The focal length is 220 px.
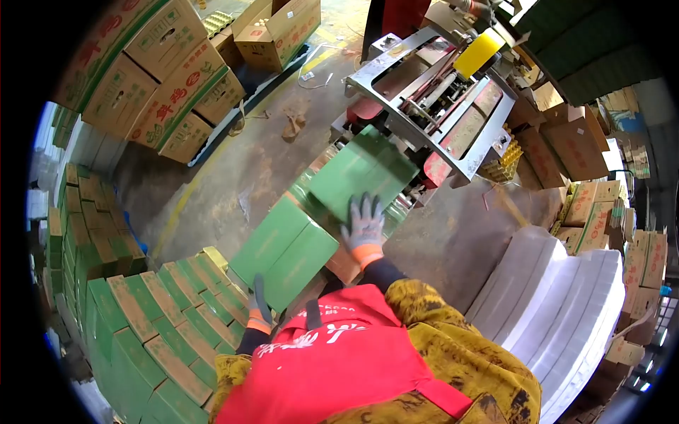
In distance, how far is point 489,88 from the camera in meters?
0.693

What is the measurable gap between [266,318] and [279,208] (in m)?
0.286

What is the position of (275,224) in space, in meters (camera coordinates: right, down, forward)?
(-0.220, 0.018, 0.529)

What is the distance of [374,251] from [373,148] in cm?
27.3

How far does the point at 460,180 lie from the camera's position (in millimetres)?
544

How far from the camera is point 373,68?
499mm

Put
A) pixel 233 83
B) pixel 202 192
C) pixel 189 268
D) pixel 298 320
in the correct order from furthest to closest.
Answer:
pixel 202 192
pixel 233 83
pixel 189 268
pixel 298 320

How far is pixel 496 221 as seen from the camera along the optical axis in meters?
1.540

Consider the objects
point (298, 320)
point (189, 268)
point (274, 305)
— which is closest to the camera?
point (298, 320)

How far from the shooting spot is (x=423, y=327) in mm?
267

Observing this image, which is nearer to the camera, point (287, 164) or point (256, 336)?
point (256, 336)

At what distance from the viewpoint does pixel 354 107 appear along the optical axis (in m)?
0.593

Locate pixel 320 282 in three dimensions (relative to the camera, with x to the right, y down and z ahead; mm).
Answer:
(-262, 410, 1315)

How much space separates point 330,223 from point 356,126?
314 millimetres

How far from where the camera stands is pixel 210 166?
1235mm

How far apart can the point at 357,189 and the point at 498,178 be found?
147.5cm

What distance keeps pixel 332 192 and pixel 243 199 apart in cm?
100.2

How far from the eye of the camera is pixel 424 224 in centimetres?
144.8

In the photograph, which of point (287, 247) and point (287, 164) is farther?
point (287, 164)

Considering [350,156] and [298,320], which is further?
[350,156]

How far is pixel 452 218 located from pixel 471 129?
900 mm

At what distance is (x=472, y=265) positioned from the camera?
57.85 inches

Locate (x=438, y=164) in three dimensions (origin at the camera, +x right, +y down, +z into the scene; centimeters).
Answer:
(23.0, -15.9, 61.5)
